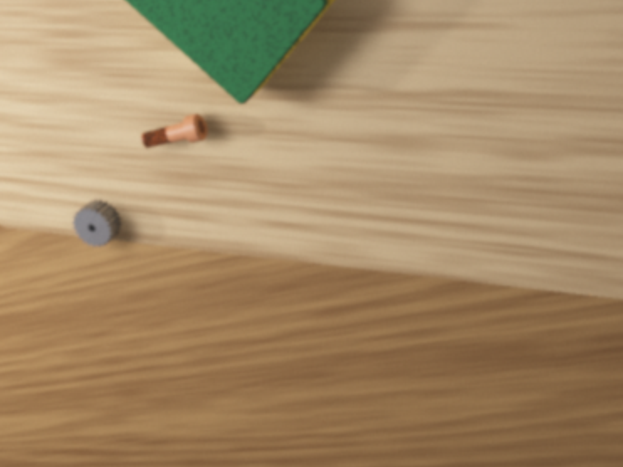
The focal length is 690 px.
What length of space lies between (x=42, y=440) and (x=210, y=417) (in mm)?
168

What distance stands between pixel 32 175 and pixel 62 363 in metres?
0.156

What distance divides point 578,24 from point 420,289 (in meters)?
0.162

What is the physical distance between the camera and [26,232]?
0.459m

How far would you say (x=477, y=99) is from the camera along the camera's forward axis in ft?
1.153

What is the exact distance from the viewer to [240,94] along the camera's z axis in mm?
347

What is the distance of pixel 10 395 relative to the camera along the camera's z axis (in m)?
0.540

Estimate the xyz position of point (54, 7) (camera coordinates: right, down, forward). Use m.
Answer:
(-0.146, -0.128, 0.379)

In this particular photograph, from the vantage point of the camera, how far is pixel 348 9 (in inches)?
13.59

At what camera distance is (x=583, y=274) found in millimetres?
381

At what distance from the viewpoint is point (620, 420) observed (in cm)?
41.7

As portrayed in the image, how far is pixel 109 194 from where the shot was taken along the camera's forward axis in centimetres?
42.8

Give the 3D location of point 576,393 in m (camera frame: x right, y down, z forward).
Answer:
(0.154, 0.094, 0.415)
